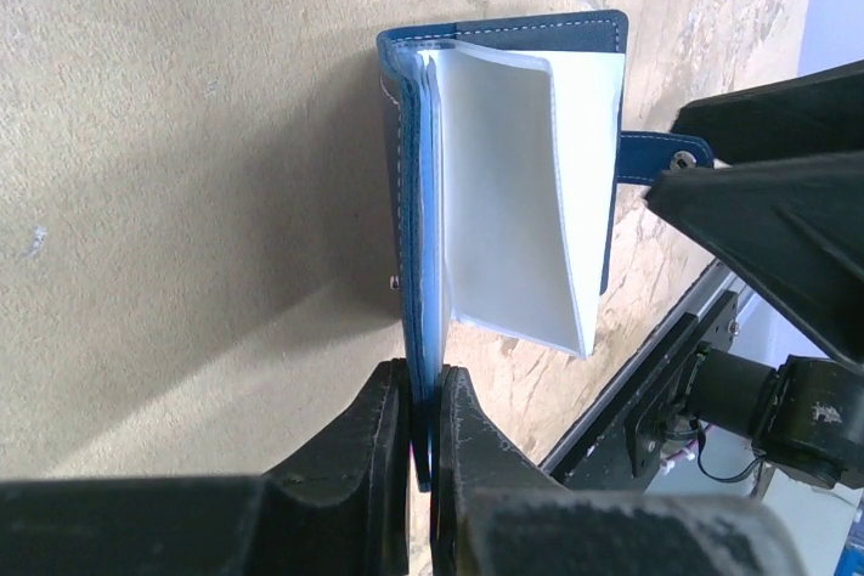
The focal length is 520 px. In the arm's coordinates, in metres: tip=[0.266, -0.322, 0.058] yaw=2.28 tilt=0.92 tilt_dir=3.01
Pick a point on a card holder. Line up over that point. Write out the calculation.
Card holder: pixel (528, 32)
Going straight down, the gripper lands at: (334, 330)
Gap right in the picture: about 0.046 m
Gap up in the picture: about 0.095 m
Picture right, in the arm's axes = (cos(yaw), sin(yaw)) = (cos(2.28), sin(2.28)) = (-0.651, 0.759)
Picture up, in the arm's axes = (-sin(yaw), cos(yaw)) = (-0.759, -0.651)
Move = gap right * picture right + gap up * picture up = 0.046 * (-0.651, 0.759) + 0.095 * (-0.759, -0.651) = (-0.102, -0.027) m
Target = tip + move = (0.266, -0.322) + (-0.102, -0.027) = (0.164, -0.349) m
Length of the move = sqrt((-0.102)^2 + (-0.027)^2) = 0.106 m
Already lined up (within 0.02 m)? 0.106 >= 0.02, so no
